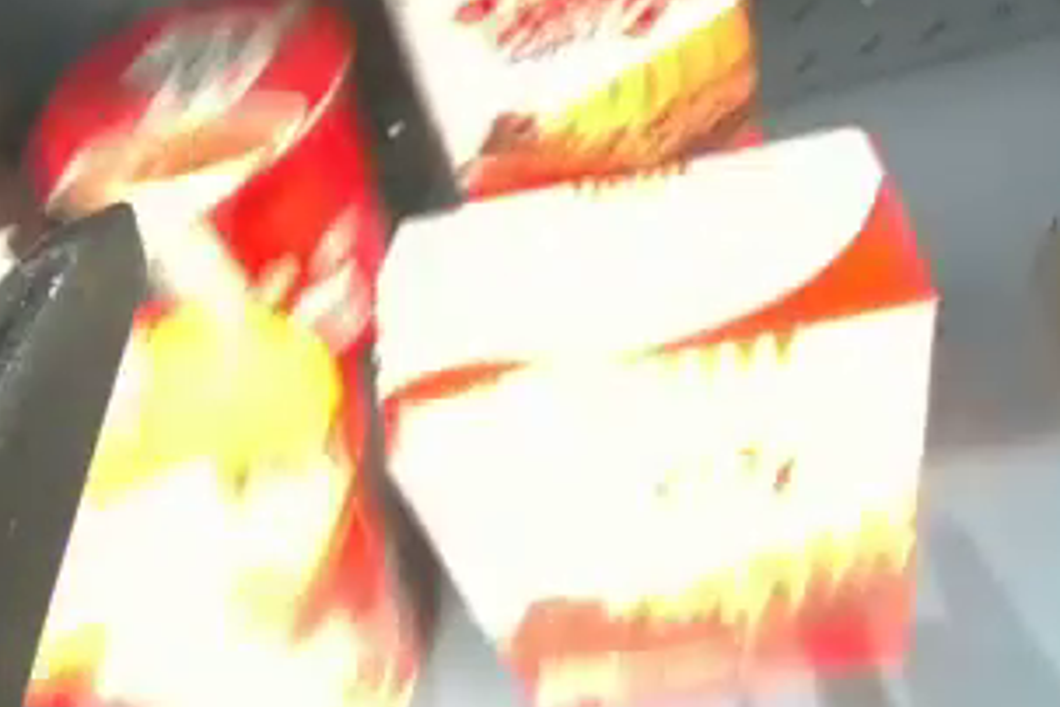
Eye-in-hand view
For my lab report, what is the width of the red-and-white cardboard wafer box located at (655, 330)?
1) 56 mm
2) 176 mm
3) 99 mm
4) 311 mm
3) 99 mm
